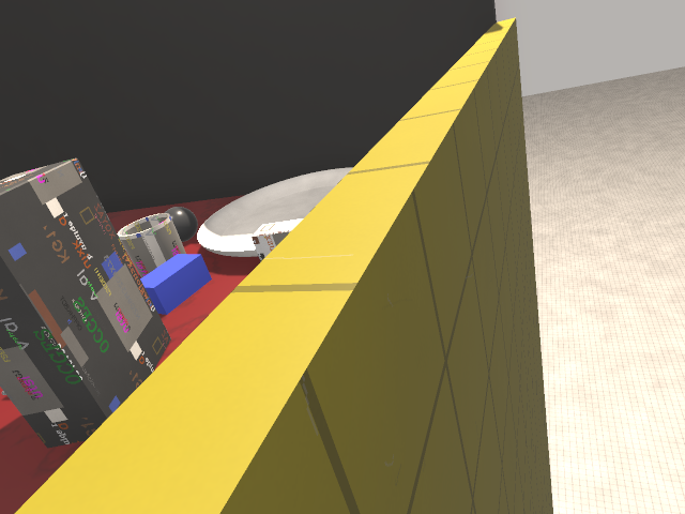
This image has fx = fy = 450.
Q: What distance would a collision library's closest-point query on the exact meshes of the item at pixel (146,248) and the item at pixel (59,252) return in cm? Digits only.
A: 11.5
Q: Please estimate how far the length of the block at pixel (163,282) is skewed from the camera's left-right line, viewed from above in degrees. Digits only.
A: 62
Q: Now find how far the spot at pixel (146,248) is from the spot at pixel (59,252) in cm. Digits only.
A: 19.3
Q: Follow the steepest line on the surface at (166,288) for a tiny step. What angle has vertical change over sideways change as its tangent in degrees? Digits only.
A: 89
